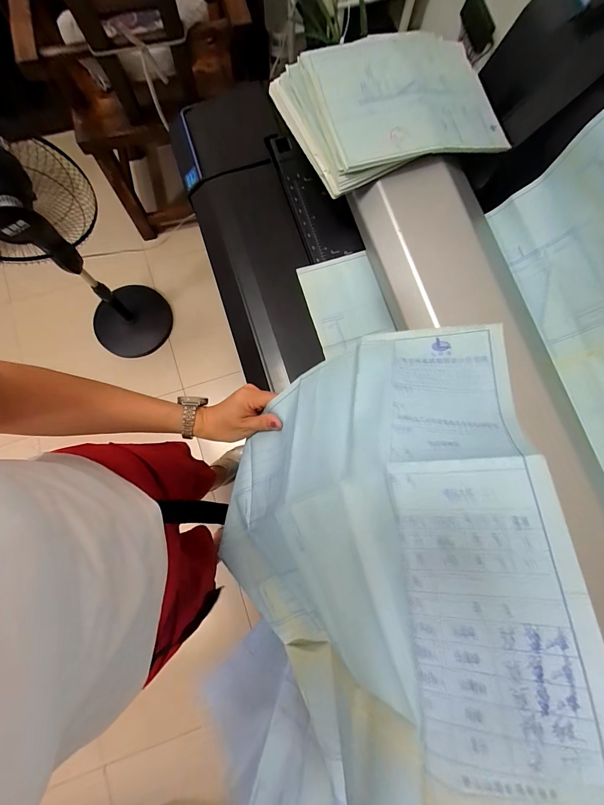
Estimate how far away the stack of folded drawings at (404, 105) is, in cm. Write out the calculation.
Opposite edges: (291, 132), (479, 80)
Actual size ≈ 30.4 cm
Size in the image = √((479 − 291)² + (132 − 80)²) = 195 px
Focal length ≈ 340 px
Depth = focal length × actual size ÷ size in the image = 340 × 30.4 ÷ 195 = 53.0 cm
